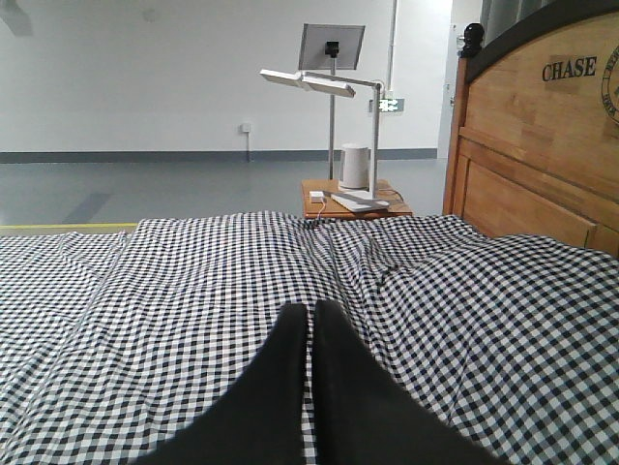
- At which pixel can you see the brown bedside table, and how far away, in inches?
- (x=334, y=209), 69.3 inches
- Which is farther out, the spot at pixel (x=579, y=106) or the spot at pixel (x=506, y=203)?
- The spot at pixel (x=506, y=203).
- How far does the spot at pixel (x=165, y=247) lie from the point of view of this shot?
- 49.4 inches.
